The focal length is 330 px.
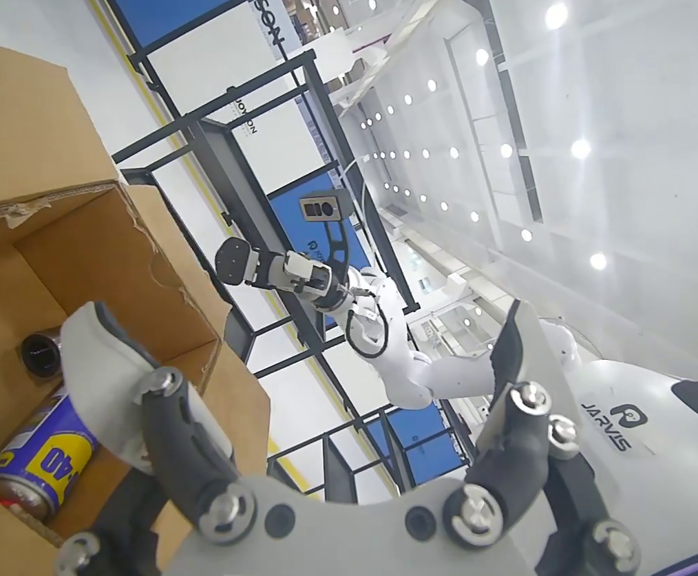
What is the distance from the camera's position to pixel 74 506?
26.2 centimetres

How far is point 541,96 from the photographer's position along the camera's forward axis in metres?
4.078

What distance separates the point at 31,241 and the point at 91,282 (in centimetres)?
8.1

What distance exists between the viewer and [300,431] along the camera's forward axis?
2692 millimetres

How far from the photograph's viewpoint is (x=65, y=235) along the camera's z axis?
0.376 meters

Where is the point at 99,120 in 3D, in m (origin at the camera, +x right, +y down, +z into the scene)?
(-1.421, -0.957, 1.806)

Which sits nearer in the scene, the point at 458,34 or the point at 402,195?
the point at 458,34

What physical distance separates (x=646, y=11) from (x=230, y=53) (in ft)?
12.833

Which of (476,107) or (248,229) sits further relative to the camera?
(476,107)

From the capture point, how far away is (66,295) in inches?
15.78

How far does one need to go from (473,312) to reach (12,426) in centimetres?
651.1

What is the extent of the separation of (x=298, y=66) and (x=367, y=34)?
4829mm

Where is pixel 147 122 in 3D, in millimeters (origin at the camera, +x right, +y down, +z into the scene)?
(-1488, -1226, 2378)

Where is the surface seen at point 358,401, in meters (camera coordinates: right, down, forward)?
(0.112, 1.373, 3.971)

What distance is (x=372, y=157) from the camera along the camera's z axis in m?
6.377

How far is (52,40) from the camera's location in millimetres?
1640

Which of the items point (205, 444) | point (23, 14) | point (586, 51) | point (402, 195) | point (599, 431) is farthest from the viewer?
point (402, 195)

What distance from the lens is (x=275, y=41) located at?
2630mm

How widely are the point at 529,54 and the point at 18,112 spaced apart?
5257mm

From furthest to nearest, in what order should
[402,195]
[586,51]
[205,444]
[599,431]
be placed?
[402,195], [586,51], [599,431], [205,444]

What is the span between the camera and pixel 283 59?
271.0cm

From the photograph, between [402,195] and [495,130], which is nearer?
[495,130]

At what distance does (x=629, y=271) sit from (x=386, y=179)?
427.9 centimetres
